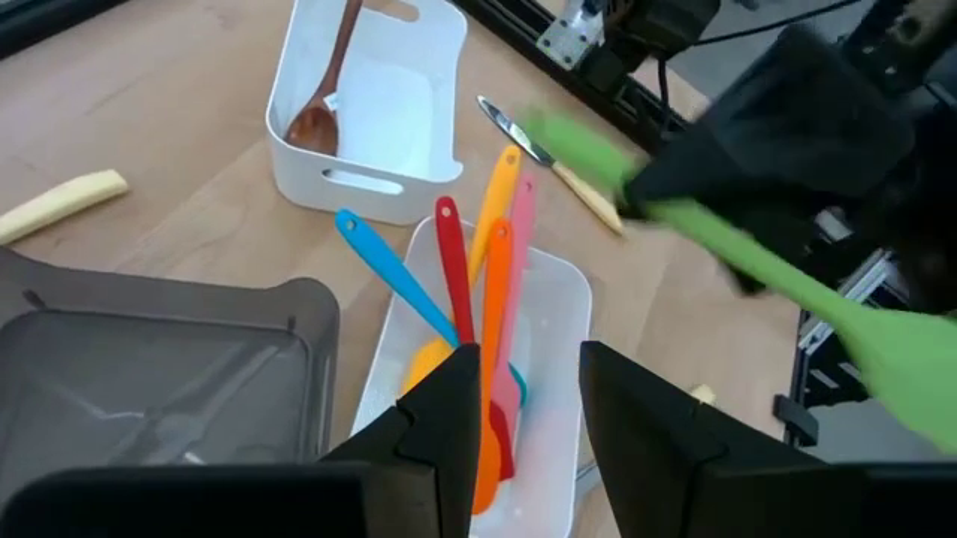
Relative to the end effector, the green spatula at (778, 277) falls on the right.
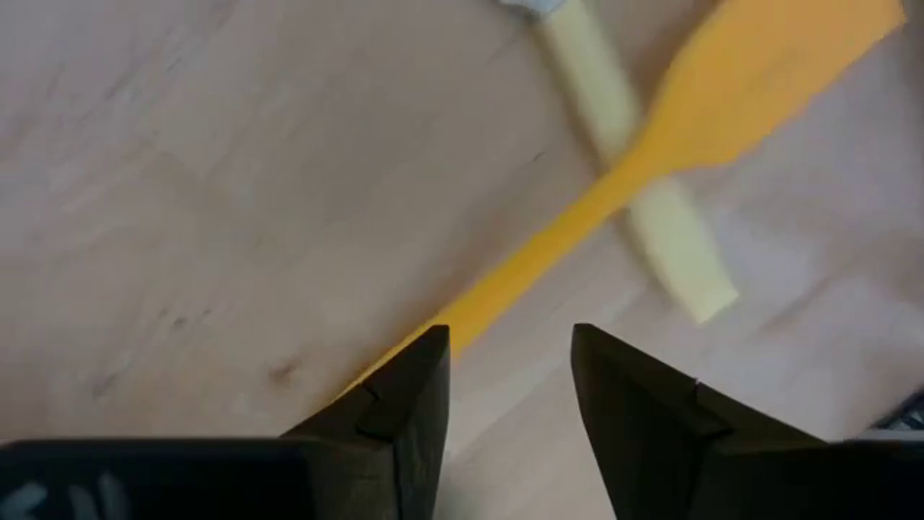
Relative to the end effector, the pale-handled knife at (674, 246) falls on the right.
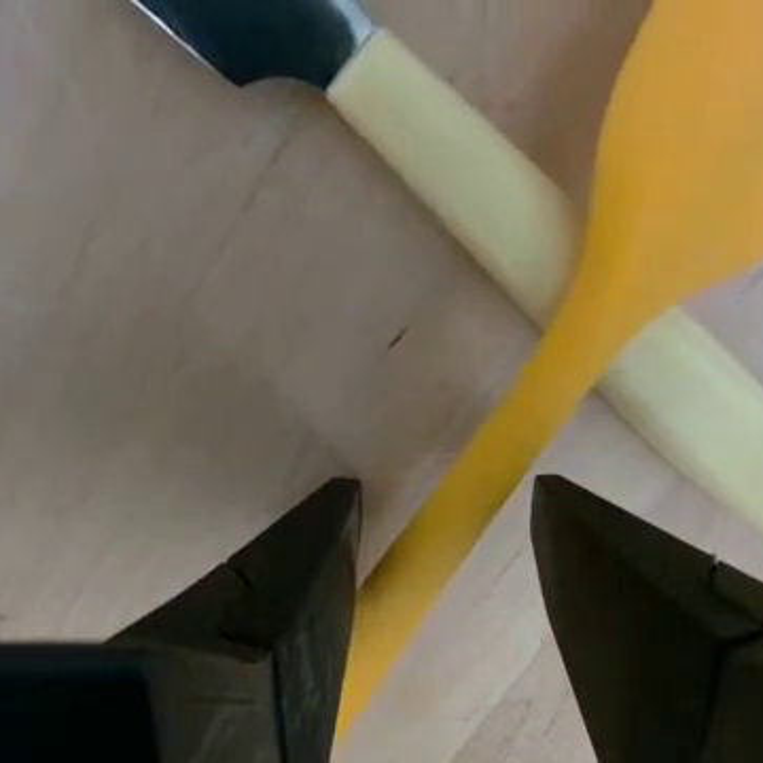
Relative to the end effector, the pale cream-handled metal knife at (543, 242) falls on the right.
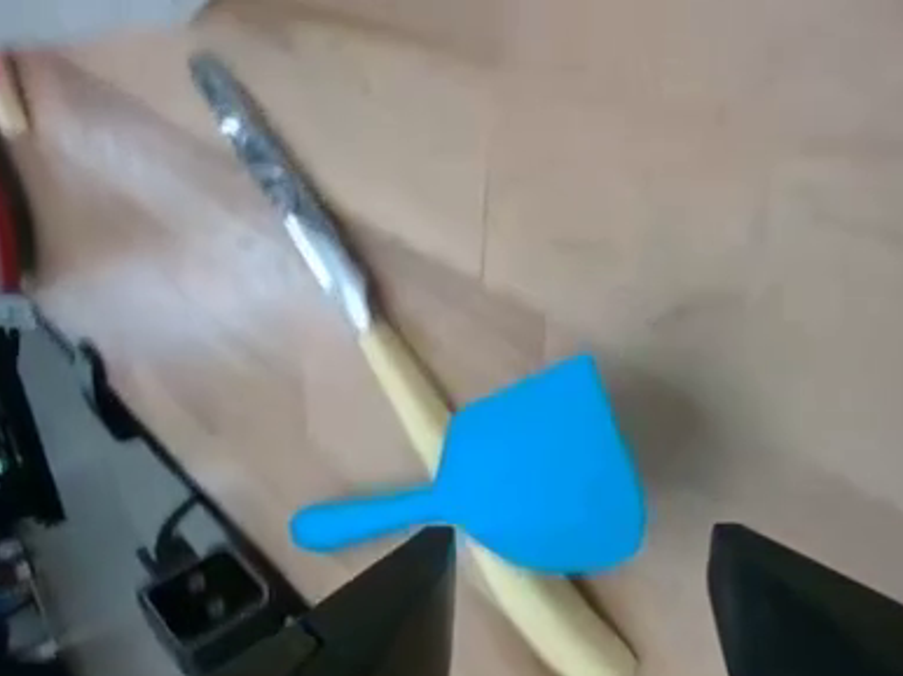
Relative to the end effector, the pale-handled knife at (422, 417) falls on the left.
